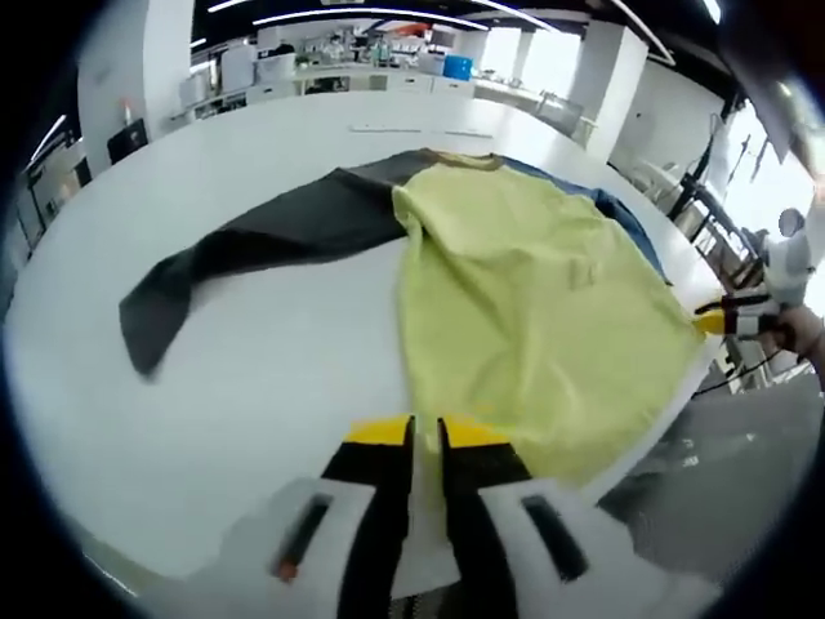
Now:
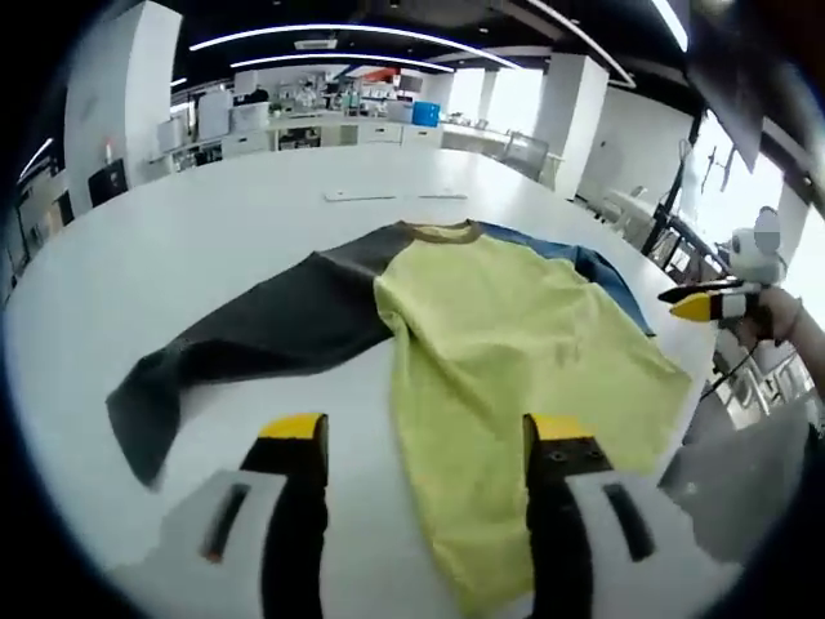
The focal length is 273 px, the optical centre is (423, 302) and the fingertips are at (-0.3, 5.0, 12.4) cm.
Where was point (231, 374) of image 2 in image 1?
[246, 265]
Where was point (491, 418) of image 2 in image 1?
[496, 313]
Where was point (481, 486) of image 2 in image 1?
[482, 382]
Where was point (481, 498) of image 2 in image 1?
[479, 396]
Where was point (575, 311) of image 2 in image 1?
[591, 238]
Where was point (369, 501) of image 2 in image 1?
[364, 378]
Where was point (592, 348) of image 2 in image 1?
[606, 276]
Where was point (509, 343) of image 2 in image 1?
[522, 249]
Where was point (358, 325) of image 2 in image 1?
[375, 224]
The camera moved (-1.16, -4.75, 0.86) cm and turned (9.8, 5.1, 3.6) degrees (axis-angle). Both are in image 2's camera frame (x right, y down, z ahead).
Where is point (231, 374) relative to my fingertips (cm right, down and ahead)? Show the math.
Match in image 1: (246, 265)
Lens distortion: too large to triangulate
Depth: about 17.3 cm
Right of the camera: about -15.4 cm
Down from the camera: about 5.8 cm
Offset = (right, down, depth) - fingertips = (-15.4, 5.8, 17.3) - (-0.3, 5.0, 12.4) = (-15.1, 0.8, 4.9) cm
Between the fingers? no
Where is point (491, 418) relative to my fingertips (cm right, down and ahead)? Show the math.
Match in image 1: (496, 313)
Lens distortion: too large to triangulate
Depth: about 18.6 cm
Right of the camera: about 5.1 cm
Down from the camera: about 8.7 cm
Offset = (right, down, depth) - fingertips = (5.1, 8.7, 18.6) - (-0.3, 5.0, 12.4) = (5.4, 3.7, 6.2) cm
Between the fingers? no
